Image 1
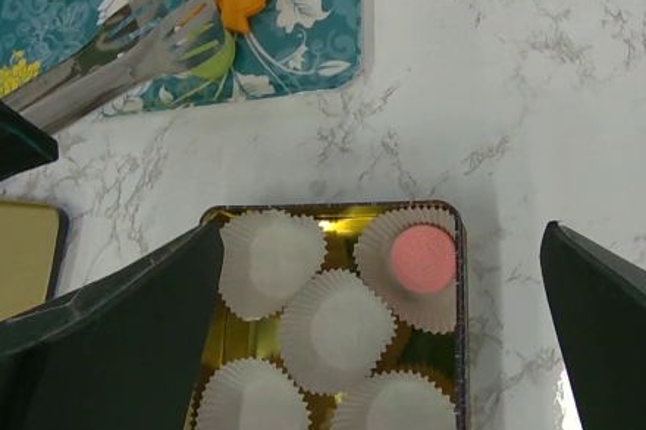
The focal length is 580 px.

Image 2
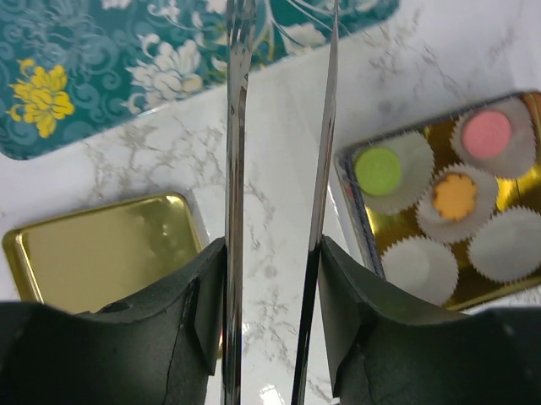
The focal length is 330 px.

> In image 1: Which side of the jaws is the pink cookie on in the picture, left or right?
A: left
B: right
B
